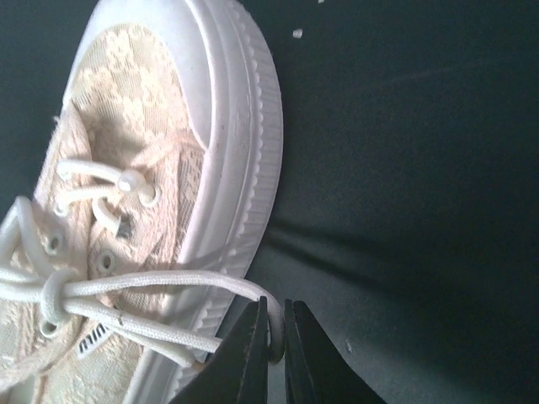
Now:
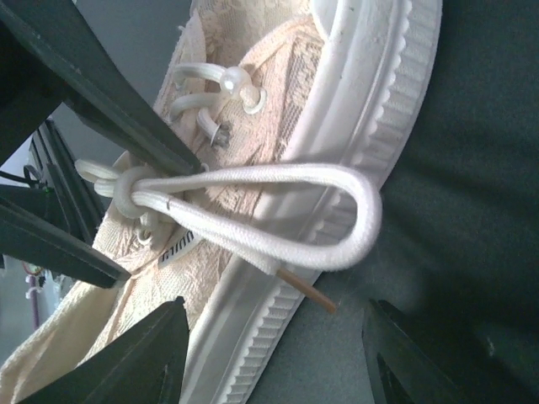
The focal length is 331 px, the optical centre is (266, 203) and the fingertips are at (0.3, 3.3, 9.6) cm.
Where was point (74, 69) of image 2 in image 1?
out of view
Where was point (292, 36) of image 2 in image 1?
[178, 146]
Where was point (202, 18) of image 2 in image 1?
[79, 110]
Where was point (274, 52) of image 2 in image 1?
[163, 157]
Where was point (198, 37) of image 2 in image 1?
[78, 130]
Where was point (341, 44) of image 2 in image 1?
[218, 153]
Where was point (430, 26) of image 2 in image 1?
[277, 126]
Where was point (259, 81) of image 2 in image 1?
[152, 178]
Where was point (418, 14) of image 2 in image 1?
[268, 120]
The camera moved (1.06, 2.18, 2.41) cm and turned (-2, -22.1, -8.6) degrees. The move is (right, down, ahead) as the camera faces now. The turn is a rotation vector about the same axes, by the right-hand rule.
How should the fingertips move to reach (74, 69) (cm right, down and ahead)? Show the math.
In image 1: out of view, so can't triangulate
Depth ≈ 8.4 cm
Right of the camera = (x - centre x) * depth / focal length = (74 - 266) * 8.4 / 331 = -4.9 cm
Down from the camera = (y - centre y) * depth / focal length = (69 - 203) * 8.4 / 331 = -3.4 cm
Offset = (right, down, depth) - fingertips = (-4.9, -3.4, 8.4) - (0.3, 3.3, 9.6) = (-5.2, -6.7, -1.2) cm
Between the fingers? no
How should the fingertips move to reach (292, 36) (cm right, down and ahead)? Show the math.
In image 1: (178, 146)
Lens distortion: small
Corrected for the turn = (178, 146) rotated by (2, 22.1, 8.6) degrees = (318, 132)
Shift in y = 132 - 36 = 96 px
Pixels from centre = 132 - 203 = -71 px
Depth = (focal length * move down - pixels from centre * move ahead) / shift = (331 * 2.18 - (-71) * 2.41) / 96 = (721.58 - (-171.11)) / 96 = 892.69 / 96 = 9.3 cm
Right of the camera = (x - centre x) * depth / focal length = (292 - 266) * 9.3 / 331 = 0.7 cm
Down from the camera = (y - centre y) * depth / focal length = (36 - 203) * 9.3 / 331 = -4.7 cm
Offset = (right, down, depth) - fingertips = (0.7, -4.7, 9.3) - (0.3, 3.3, 9.6) = (0.4, -8.0, -0.3) cm
Between the fingers? no
